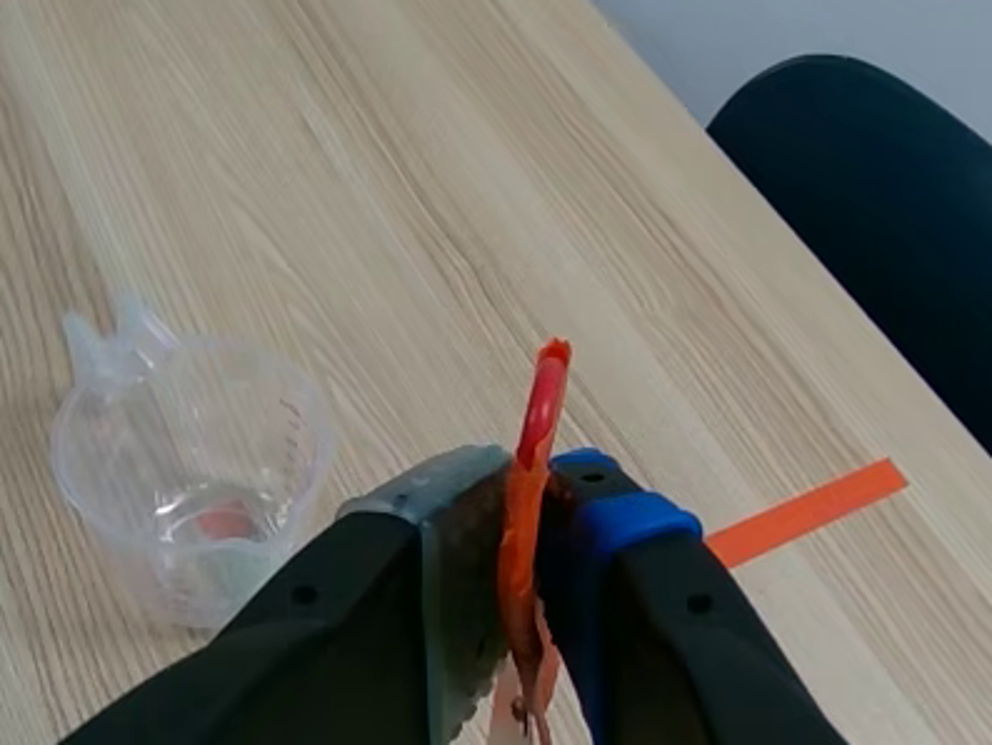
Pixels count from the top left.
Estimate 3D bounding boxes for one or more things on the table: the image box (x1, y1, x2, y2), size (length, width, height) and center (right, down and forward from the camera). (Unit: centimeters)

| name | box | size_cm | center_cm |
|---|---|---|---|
| clear plastic measuring cup | [50, 295, 335, 630] | [10.7, 8.8, 8.2] | [-12.2, 4.4, 40.5] |

